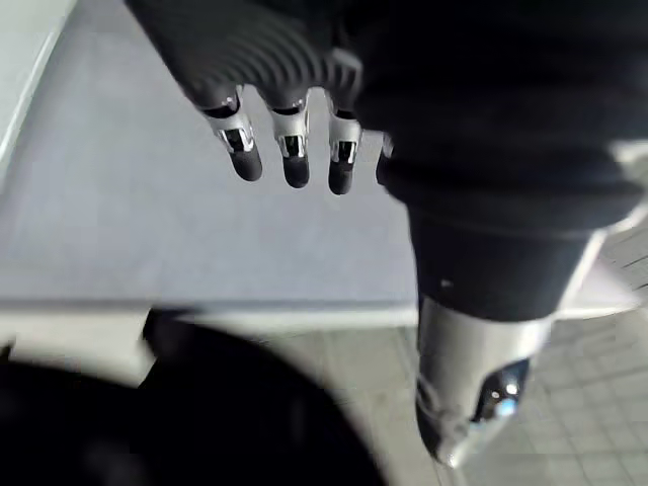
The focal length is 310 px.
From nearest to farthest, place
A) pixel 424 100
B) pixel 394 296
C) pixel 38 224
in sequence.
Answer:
1. pixel 424 100
2. pixel 38 224
3. pixel 394 296

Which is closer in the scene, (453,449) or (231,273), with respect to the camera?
(453,449)

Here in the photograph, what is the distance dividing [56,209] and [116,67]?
378mm

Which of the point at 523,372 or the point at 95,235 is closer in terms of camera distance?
the point at 523,372

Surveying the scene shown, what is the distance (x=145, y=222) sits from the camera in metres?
0.453

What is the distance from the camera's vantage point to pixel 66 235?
38.9cm

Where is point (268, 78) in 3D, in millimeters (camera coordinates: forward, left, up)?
(82, 17, 46)

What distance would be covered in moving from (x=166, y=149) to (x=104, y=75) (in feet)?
0.656

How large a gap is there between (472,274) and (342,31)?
74mm

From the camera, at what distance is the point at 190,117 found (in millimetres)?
633

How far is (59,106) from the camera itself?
0.488m

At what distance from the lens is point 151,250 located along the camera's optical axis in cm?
43.4

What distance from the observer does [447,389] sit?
0.241 feet

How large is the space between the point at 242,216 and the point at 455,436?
527mm

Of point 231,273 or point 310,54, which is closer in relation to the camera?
point 310,54

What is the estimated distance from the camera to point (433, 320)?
0.070 meters

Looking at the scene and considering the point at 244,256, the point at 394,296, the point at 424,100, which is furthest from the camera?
the point at 394,296

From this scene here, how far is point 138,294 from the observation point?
39.4 centimetres

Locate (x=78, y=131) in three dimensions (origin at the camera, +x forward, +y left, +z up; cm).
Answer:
(48.1, 39.7, 19.0)

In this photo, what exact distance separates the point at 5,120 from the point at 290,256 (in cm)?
45.1

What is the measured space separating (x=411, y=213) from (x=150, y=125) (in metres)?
0.653

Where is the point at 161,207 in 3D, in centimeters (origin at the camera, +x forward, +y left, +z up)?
(48.1, 26.7, 7.1)

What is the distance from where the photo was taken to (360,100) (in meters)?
0.060
